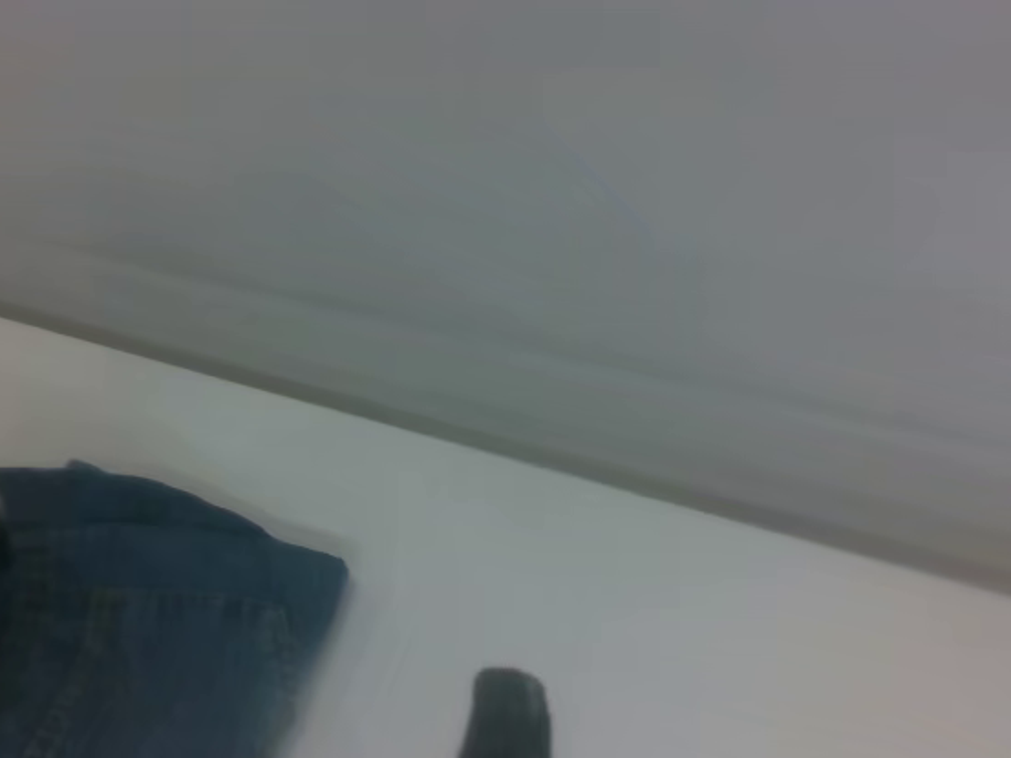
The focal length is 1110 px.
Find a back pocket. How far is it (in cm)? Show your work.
Pixel: (172, 711)
Opposite edges: (67, 681), (289, 712)
Size in the image = sqrt((289 - 67)^2 + (712 - 681)^2) = 224 px
True size: about 12.8 cm
Depth = focal length * true size / size in the image = 1110 * 12.8 / 224 = 63.4 cm
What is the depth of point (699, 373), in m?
0.716
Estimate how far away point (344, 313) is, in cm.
78.8
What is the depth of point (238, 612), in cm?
66.6
